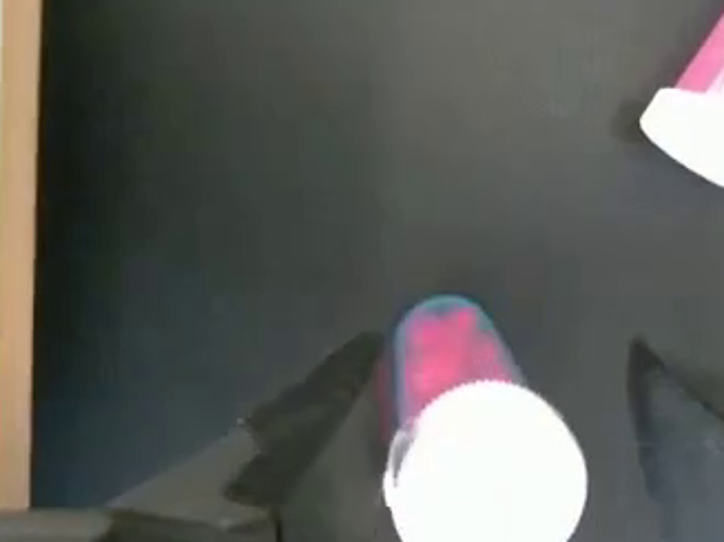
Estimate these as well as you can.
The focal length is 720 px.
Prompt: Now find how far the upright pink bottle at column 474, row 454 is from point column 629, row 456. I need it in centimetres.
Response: 8.7 cm

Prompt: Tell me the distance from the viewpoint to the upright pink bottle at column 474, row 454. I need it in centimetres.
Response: 9.2 cm

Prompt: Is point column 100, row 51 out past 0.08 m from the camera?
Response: yes

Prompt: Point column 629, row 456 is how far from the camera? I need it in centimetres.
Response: 16.2 cm

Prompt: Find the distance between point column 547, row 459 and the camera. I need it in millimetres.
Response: 91 mm

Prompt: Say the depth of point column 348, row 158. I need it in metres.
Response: 0.149 m

